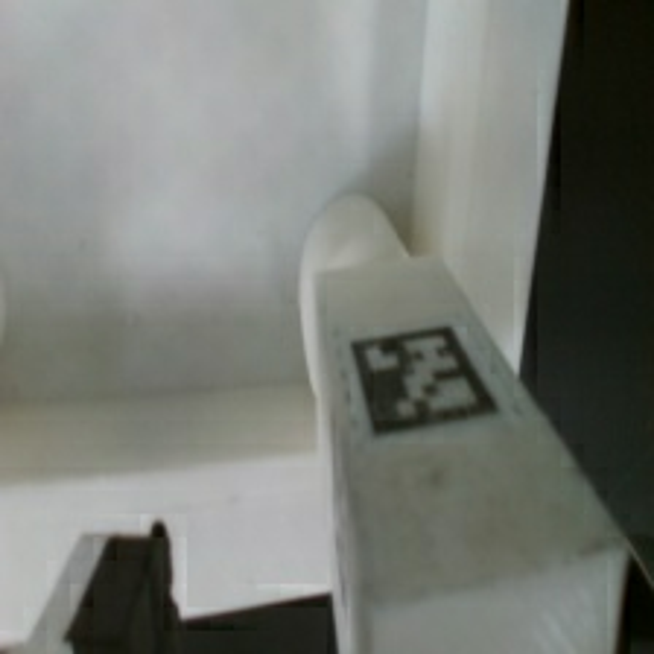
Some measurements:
**Give me the direct distance from the spot at pixel <515, 48> to the spot at pixel <80, 278>. Measure in mm. Leave out the unit.**
123

**The spot at pixel <515, 48> nearer to the lens than the spot at pixel <454, 459>? Yes or no?**
no

**Give the depth of the spot at pixel <322, 579> relative to the camera. Measure in mm. Leave out the unit.**
135

**Less than 210 mm between the lens and the spot at pixel <80, 278>? Yes or no?**
yes

**Give me the range from the camera to the spot at pixel <147, 381>. Measure in mm. Leave out the unit.**
143

**Work out how far the spot at pixel <232, 392> is from the camera's viewpoint. Measure in mm. Leave out the unit.**
147

**How far is it from the spot at pixel <454, 459> over to the spot at pixel <322, 579>? Measure in mm. Leave out the unit.**
75

